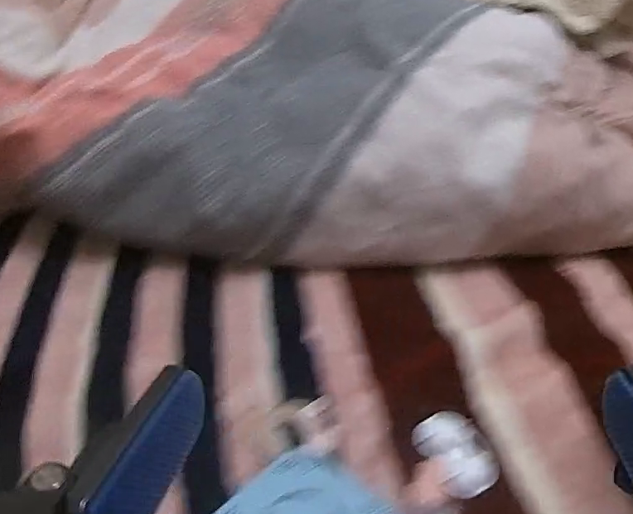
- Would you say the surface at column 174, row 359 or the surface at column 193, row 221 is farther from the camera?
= surface at column 193, row 221
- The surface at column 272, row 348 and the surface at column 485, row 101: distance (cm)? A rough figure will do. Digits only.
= 31
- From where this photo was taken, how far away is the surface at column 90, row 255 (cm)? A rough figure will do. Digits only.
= 43
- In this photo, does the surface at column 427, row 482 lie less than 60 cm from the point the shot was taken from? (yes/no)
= yes
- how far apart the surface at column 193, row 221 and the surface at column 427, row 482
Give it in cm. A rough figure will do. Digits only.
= 27
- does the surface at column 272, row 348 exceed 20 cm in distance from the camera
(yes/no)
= yes
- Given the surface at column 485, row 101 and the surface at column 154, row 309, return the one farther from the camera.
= surface at column 485, row 101
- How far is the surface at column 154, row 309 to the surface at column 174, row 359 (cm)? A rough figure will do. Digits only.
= 6
